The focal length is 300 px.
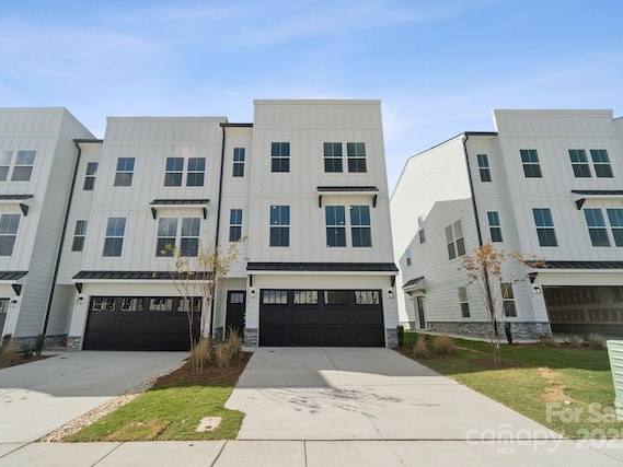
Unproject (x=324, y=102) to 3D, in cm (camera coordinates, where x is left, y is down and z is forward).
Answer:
(-69, -697, 1586)

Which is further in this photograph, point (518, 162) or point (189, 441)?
point (518, 162)

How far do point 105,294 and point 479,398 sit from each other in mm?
15153

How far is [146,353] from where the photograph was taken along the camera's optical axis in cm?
1277

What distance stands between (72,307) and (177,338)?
645cm

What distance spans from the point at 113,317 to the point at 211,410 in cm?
1094

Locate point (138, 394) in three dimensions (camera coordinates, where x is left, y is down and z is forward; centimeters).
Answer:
(402, 374, 690)

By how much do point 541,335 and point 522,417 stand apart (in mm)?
11152

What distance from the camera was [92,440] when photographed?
447 centimetres

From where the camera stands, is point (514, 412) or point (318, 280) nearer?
point (514, 412)

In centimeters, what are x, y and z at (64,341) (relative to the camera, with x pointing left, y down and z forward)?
(1228, 538, 1470)

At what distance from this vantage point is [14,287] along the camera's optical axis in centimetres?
1291

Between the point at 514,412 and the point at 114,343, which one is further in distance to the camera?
the point at 114,343

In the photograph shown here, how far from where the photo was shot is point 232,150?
52.2 ft

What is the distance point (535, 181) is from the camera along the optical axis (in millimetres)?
15894

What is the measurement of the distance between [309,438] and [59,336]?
1607 centimetres

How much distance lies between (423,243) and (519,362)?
12526 mm

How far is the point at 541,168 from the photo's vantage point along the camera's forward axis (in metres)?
16.0

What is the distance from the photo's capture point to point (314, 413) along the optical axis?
5.57 meters

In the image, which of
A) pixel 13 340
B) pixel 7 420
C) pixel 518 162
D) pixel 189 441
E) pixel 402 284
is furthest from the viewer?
pixel 402 284

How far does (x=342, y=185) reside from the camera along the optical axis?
14890 millimetres

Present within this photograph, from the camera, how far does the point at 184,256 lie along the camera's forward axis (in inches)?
556

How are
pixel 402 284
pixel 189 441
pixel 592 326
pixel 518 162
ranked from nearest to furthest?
pixel 189 441
pixel 518 162
pixel 592 326
pixel 402 284
